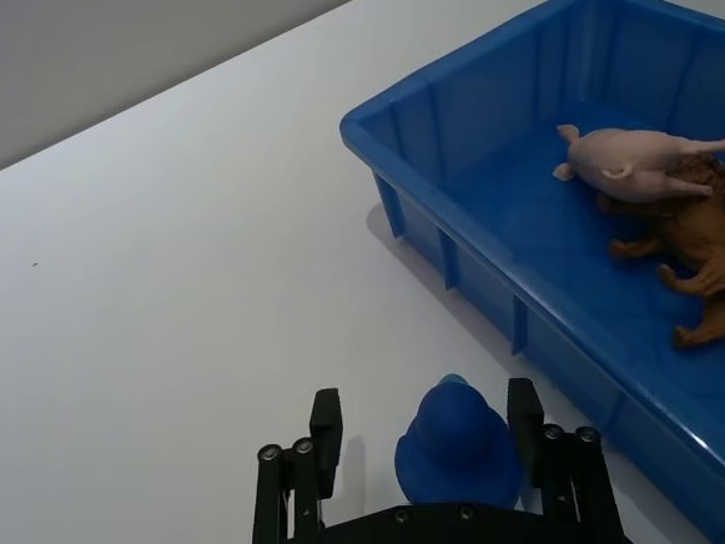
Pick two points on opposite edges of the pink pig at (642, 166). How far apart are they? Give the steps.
Physical size ≈ 3.0 cm
Endpoints: (638, 203), (646, 130)
Size in the image = sqrt((646 - 638)^2 + (203 - 130)^2) = 73 px
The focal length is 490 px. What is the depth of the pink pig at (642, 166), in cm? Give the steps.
Depth = focal length * physical size / size in the image = 490 * 3.0 / 73 = 20.1 cm
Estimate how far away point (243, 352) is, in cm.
24.2
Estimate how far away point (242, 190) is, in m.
0.319
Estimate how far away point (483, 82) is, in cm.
25.7
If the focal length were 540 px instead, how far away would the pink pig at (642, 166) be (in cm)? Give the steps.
Depth = focal length * physical size / size in the image = 540 * 3.0 / 73 = 22.2 cm
